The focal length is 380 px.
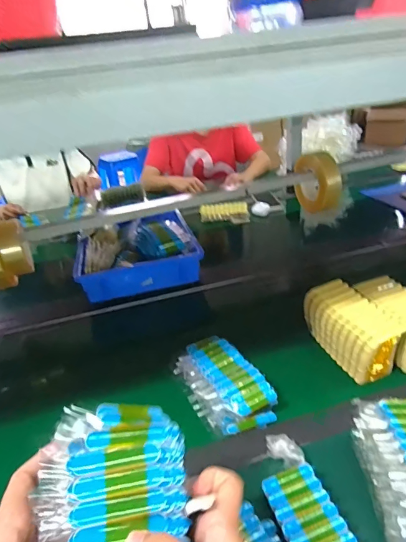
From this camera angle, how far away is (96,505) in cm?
25.9

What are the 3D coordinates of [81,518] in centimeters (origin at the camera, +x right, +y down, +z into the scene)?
(-8.1, 16.4, 25.4)

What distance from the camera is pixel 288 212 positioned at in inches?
57.55

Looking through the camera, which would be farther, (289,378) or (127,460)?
(289,378)

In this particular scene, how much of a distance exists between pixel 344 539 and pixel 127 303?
0.632m

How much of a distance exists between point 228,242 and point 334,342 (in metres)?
1.210

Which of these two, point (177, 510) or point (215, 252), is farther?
point (215, 252)

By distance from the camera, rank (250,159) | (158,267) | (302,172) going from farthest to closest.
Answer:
(250,159), (302,172), (158,267)

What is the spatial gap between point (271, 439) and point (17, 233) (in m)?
0.615

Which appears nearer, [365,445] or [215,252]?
[365,445]

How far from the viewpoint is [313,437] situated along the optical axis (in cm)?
52.1

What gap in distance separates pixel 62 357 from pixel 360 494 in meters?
0.700

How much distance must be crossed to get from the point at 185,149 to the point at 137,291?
1.077 meters

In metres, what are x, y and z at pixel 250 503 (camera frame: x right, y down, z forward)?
(0.055, 0.273, 0.447)

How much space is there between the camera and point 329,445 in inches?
19.97

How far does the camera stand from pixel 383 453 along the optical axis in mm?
421

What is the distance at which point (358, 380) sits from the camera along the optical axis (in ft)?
1.996

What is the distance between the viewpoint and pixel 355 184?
1602 millimetres

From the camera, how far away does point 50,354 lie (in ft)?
2.907

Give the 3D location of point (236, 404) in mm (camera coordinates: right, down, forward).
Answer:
(48, 188, 537)

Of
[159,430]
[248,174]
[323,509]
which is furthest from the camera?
[248,174]

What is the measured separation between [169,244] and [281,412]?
48.7 centimetres

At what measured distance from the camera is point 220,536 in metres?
0.261
